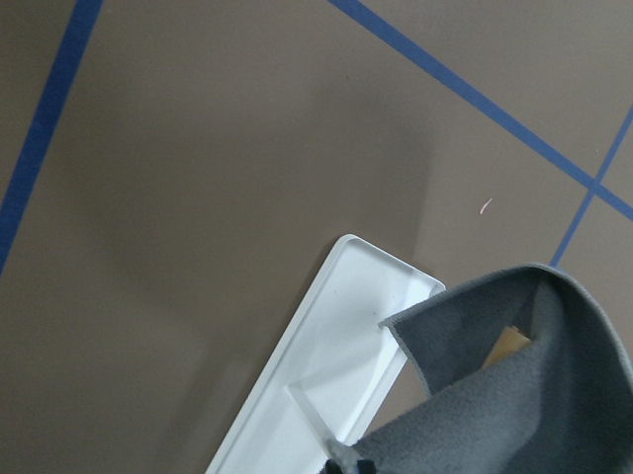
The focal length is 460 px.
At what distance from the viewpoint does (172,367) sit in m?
0.291

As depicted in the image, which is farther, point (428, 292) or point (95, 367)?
point (428, 292)

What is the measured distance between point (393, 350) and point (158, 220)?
0.207 metres

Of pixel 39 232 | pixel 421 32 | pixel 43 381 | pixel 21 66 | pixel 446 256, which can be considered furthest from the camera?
pixel 446 256

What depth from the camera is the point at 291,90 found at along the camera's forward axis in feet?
0.879

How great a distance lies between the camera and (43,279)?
0.801 ft

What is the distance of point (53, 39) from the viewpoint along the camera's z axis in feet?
0.699

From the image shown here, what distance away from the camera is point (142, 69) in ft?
0.763

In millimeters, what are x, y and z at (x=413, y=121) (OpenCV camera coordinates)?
(65, -79, 309)

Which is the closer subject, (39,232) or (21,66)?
(21,66)

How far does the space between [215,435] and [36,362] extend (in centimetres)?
12.7

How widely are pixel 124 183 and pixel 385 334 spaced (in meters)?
0.217

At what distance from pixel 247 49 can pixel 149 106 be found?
2.40 inches

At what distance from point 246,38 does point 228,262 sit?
0.425ft

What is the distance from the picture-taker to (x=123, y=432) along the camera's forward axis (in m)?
0.290

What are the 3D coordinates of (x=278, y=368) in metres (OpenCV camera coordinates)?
(-0.027, 0.091, 0.324)

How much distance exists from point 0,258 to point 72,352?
6.6cm

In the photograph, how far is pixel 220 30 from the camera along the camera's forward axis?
24.2 centimetres

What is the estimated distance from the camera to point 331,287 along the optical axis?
0.322 m

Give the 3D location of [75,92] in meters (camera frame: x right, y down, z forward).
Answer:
(-0.117, -0.072, 0.224)

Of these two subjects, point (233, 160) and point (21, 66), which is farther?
point (233, 160)

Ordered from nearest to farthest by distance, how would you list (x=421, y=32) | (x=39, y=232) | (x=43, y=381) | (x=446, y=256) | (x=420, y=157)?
(x=39, y=232), (x=43, y=381), (x=421, y=32), (x=420, y=157), (x=446, y=256)

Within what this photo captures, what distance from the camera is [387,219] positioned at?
1.067 feet
